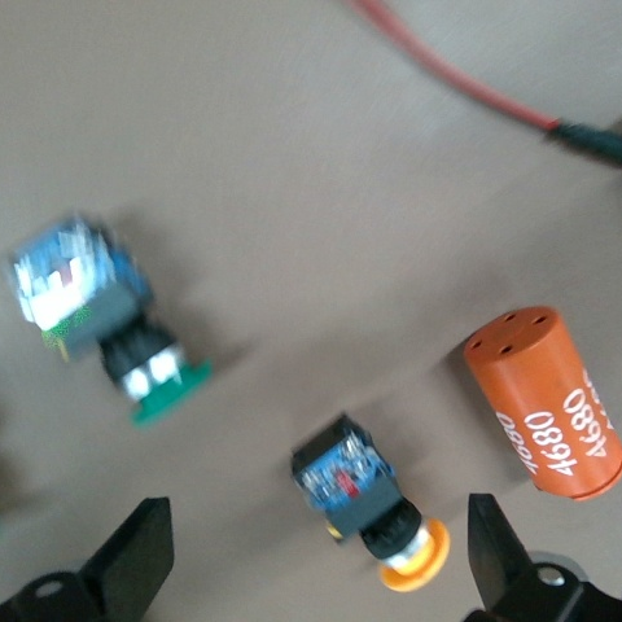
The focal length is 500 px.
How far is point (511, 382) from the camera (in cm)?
21.0
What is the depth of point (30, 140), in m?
0.20
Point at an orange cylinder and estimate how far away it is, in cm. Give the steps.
Location: (525, 363)
Opposite edges: (502, 317), (592, 496)
Size in the image = sqrt((592 - 502)**2 + (496 - 317)**2) = 200 px
Physical size ~ 8.9 cm
Depth = focal length * physical size / size in the image = 500 * 8.9 / 200 = 22.2 cm
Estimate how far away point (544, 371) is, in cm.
20.7
